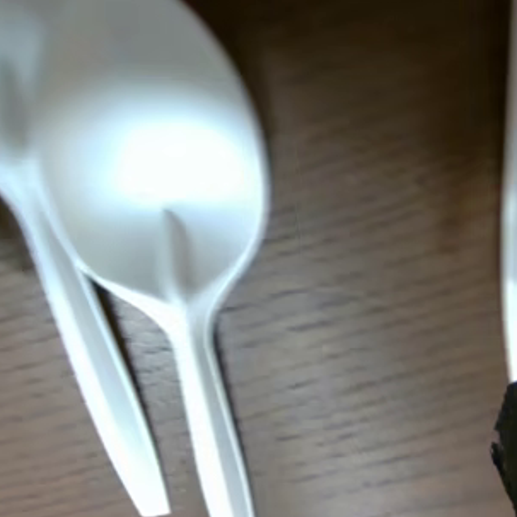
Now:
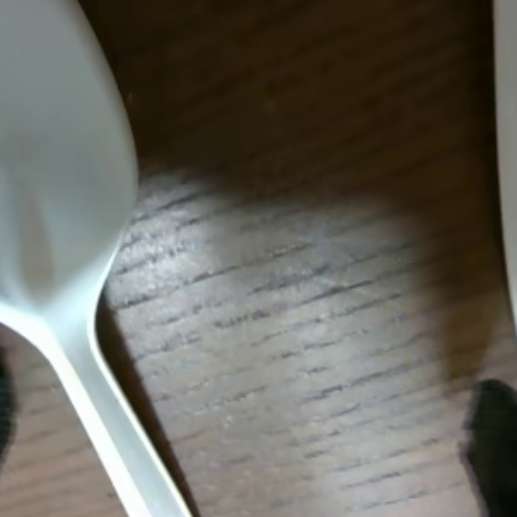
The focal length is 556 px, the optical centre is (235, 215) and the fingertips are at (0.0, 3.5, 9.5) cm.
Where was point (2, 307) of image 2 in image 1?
[154, 303]
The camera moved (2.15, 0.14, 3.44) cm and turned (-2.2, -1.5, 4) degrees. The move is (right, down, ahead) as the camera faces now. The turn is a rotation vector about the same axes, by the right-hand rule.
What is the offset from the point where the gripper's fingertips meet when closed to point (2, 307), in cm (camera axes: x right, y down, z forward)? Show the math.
Match in image 1: (154, 303)
Lens distortion: small
Without the rotation = (154, 303) rotated by (2.2, 1.5, -4) degrees = (175, 286)
Parallax in x = 175 − 2 = 173 px
Pixels from centre = 175 − 235 = -60 px
Depth = (focal length × move right − pixels from centre × move ahead) ÷ parallax = (556 × 2.15 − (-60) × 3.44) ÷ 173 = (1195.4 − (-206.4)) ÷ 173 = 1401.8 ÷ 173 = 8.1 cm
Right of the camera = (x − centre x) × depth ÷ focal length = (2 − 235) × 8.1 ÷ 556 = -3.4 cm
Down from the camera = (y − centre y) × depth ÷ focal length = (307 − 215) × 8.1 ÷ 556 = 1.3 cm
Offset = (right, down, depth) − fingertips = (-3.4, 1.3, 8.1) − (0.0, 3.5, 9.5) = (-3.4, -2.2, -1.4) cm
Between the fingers? no
